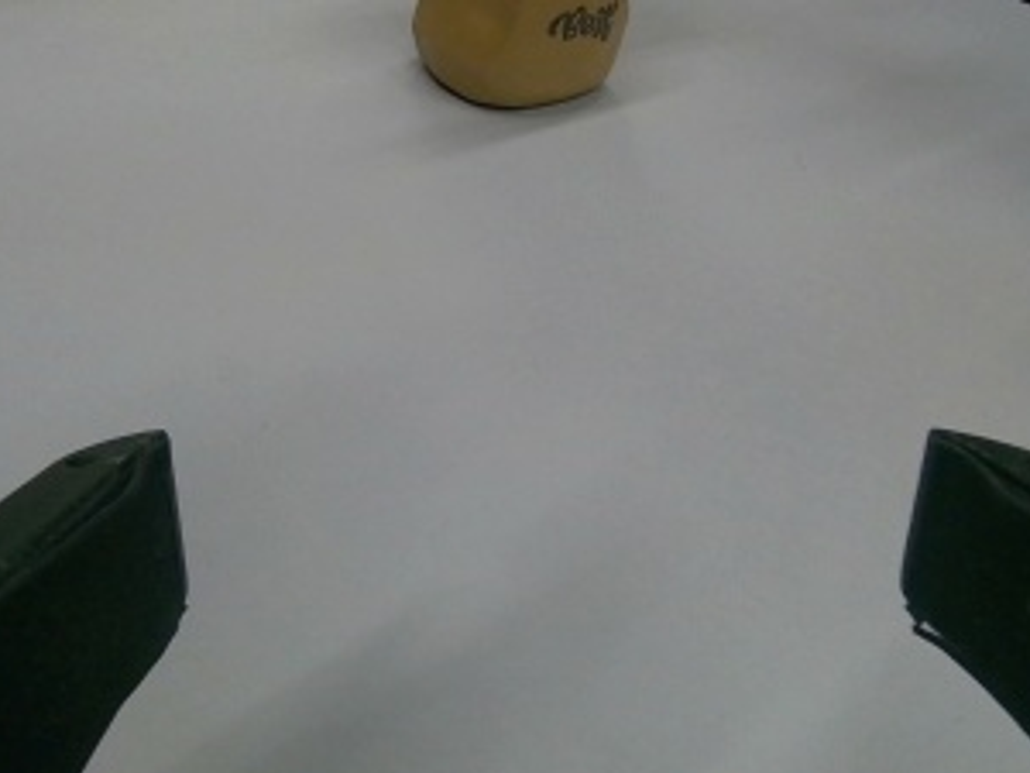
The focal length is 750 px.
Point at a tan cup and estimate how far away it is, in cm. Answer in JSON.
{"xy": [516, 53], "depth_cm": 27.1}
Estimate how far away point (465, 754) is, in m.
0.126
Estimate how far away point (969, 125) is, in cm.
34.2
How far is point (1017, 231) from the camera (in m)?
0.277
